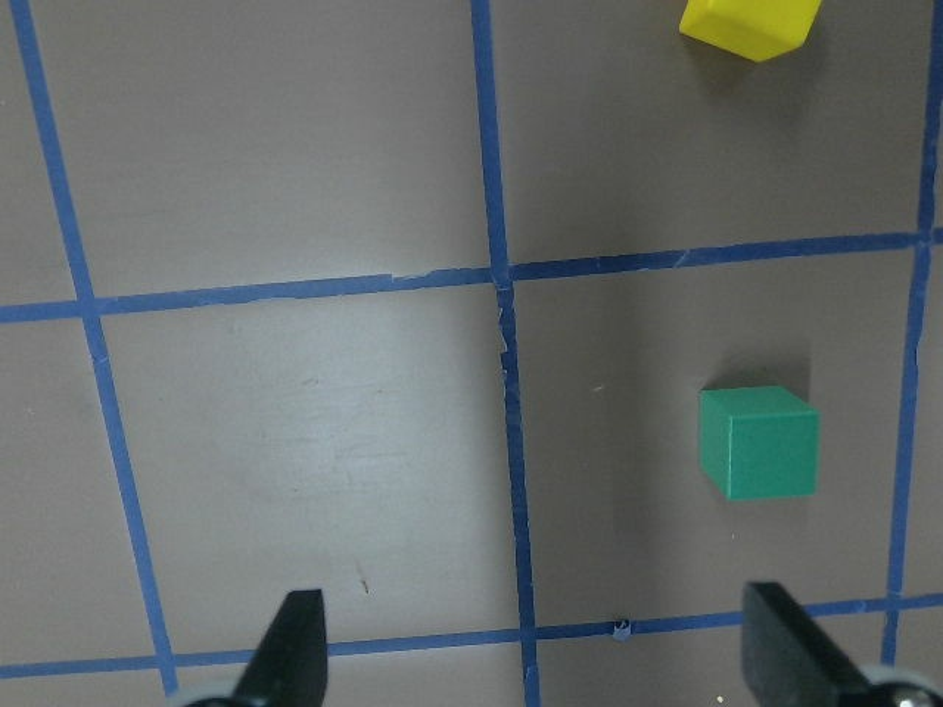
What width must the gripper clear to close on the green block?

Around 6.3cm.

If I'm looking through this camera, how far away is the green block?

Around 36.3cm.

